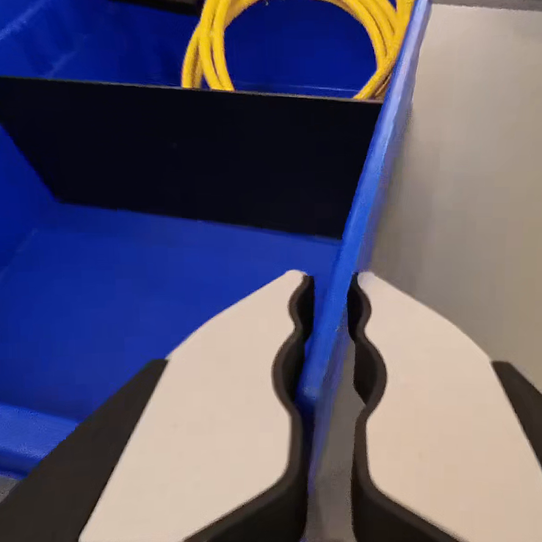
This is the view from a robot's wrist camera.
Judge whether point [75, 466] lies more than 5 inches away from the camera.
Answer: No.
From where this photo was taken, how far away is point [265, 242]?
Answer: 10.1 inches.
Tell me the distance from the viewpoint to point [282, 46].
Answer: 12.9 inches.
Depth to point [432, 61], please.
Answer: 13.9 inches.
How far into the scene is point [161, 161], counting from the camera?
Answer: 9.9 inches.
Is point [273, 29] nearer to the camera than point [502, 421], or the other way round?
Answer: Point [502, 421].
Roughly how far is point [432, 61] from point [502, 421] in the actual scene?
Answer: 13.2 inches.
